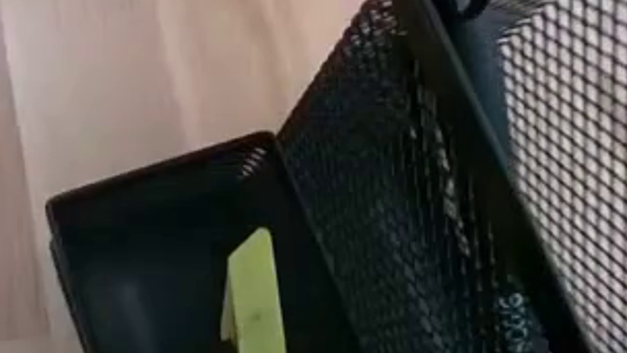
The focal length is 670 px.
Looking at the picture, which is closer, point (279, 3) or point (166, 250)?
point (166, 250)

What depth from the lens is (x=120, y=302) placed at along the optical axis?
0.517 feet

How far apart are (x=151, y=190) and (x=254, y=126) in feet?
0.191

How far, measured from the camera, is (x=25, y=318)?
153 millimetres

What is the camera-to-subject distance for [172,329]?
160 millimetres

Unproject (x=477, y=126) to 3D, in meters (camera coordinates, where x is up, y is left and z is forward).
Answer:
(0.006, -0.020, 0.091)

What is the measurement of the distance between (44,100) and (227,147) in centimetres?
6.3

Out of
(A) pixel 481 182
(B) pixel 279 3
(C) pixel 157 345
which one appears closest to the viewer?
(A) pixel 481 182

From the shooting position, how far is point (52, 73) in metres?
0.177

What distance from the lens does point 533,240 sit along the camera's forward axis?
3.43 inches

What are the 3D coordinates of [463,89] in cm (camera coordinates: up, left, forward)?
(1.1, -1.8, 9.2)

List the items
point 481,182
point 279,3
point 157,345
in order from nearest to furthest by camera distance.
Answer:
1. point 481,182
2. point 157,345
3. point 279,3

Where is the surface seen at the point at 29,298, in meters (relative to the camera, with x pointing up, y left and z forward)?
(-0.030, 0.070, 0.155)

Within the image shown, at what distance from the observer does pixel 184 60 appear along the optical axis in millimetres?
192

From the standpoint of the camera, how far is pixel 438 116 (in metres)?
0.099

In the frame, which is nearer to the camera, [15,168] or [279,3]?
[15,168]

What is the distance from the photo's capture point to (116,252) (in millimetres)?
160

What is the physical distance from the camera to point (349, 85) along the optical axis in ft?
0.397

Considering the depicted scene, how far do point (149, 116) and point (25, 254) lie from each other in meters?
0.051

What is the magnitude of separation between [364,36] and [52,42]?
107mm

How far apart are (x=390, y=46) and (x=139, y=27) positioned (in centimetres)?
10.6
